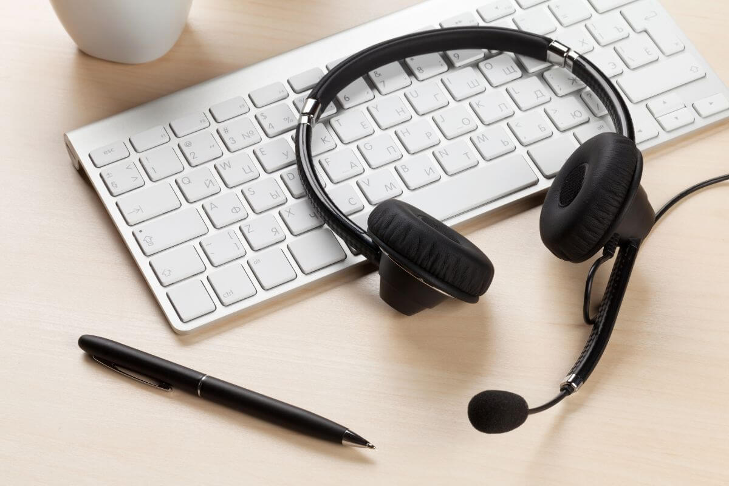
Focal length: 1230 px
I'd like the distance from the camera to the headset headband. Give it in centimetres. Answer in a sentence.

That's 59.7 cm.

Now find how far the spot at pixel (558, 296) is from the black ballpoint pen seen at (214, 391). Give it in centimetres. Answer in a sentence.

The distance is about 15.9 cm.

Can you tell how far the pen barrel is from the camera (centimetres)? Tell me briefly.

Around 50.9 cm.

What's the camera depth reading for the black ballpoint pen (centimetres)? Tell me briefly.

51.2 cm, roughly.

Would the spot at pixel (578, 245) be more than 100 cm from the camera in this shot?

No

What distance is the spot at pixel (558, 296) from the camera at (centimetres)? Answer in a sentence.

It's about 55.0 cm away.

